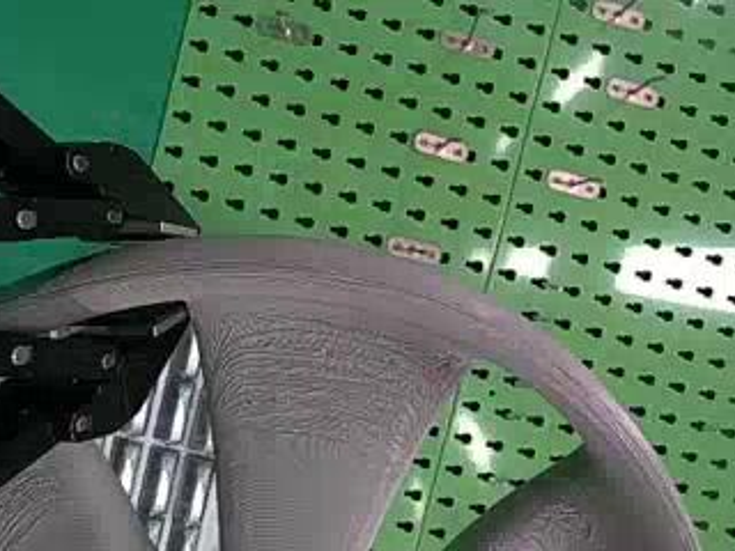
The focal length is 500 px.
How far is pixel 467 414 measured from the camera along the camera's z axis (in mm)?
710

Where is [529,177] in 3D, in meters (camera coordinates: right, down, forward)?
(0.230, -0.138, 0.692)

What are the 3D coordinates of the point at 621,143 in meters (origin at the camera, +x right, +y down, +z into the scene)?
(0.364, -0.189, 0.689)

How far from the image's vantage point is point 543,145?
709mm

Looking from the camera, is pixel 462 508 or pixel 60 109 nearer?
pixel 60 109

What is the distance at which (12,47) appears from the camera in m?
0.432

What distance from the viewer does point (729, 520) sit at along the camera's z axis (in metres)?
0.717

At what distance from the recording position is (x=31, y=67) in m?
0.452

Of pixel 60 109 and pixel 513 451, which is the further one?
pixel 513 451

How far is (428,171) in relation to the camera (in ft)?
2.270

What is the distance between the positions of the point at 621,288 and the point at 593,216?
0.112m

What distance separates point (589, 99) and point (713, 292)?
33.8cm

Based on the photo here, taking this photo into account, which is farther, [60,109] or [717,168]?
[717,168]

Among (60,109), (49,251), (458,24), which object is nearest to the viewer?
(60,109)

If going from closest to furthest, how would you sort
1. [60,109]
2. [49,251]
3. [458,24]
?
[60,109]
[49,251]
[458,24]

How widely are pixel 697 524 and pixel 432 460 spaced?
1.382 ft

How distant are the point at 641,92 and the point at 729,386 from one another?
1.490ft

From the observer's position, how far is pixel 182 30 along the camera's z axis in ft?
2.239

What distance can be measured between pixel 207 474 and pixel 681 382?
66.3 centimetres

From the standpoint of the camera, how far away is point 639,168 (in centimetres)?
70.7

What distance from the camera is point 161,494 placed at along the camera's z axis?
562 millimetres

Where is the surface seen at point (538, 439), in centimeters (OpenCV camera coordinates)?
(25.2, 24.1, 71.2)

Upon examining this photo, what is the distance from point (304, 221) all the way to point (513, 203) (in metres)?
0.299
